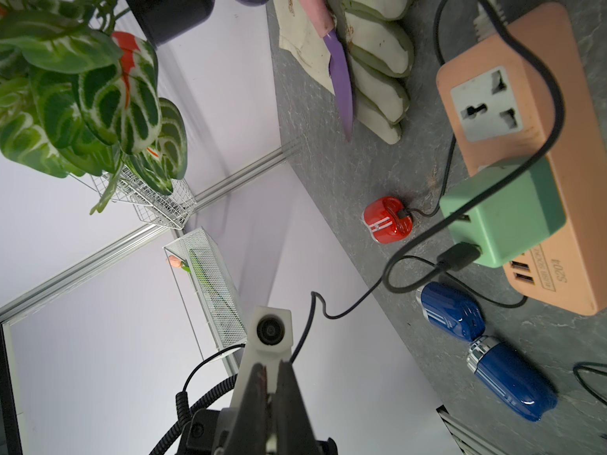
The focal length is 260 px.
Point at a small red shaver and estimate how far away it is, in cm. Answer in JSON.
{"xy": [388, 220], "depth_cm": 32.2}
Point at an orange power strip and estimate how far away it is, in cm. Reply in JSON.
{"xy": [575, 157], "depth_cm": 13.4}
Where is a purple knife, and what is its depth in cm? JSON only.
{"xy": [340, 77], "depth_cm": 29.7}
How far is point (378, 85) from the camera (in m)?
0.25
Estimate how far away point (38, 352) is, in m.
0.75
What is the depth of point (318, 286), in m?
0.71
